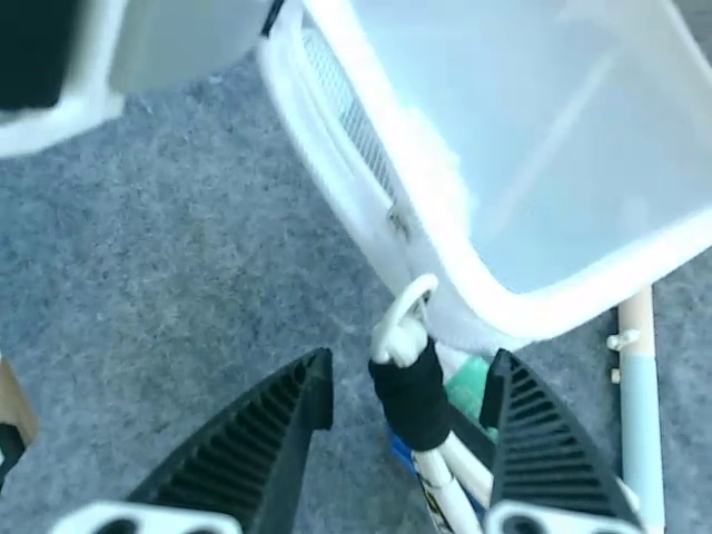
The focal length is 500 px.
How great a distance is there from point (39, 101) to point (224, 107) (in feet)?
0.505

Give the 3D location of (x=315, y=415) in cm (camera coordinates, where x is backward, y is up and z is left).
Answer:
(-11.6, -3.4, 1.2)

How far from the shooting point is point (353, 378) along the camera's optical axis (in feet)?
0.598

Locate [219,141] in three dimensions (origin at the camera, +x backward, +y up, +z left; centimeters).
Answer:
(-22.0, 5.5, 6.5)

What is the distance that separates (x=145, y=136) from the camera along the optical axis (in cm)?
21.8

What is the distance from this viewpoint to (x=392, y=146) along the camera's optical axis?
0.127 metres

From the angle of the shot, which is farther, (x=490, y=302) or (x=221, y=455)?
(x=490, y=302)

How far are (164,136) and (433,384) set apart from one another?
0.544 feet

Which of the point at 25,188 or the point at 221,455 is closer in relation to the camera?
the point at 221,455

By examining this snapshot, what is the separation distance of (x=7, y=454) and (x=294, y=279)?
109 millimetres

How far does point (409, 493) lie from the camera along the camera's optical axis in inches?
6.64

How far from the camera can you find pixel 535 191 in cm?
21.9

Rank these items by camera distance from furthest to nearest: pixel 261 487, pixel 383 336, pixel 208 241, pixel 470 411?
pixel 208 241
pixel 470 411
pixel 383 336
pixel 261 487

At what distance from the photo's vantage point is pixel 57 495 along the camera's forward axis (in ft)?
0.523

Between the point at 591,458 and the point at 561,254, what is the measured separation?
13.1 centimetres

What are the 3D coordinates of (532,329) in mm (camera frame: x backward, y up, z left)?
(-127, -16, -41)

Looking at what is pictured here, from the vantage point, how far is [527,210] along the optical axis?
0.215 m

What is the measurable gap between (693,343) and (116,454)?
0.217 metres

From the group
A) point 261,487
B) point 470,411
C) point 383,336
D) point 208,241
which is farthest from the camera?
point 208,241

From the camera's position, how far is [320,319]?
0.625 feet

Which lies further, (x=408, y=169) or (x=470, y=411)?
(x=470, y=411)

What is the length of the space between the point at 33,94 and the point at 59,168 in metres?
0.148

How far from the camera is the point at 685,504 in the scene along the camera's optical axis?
0.568ft
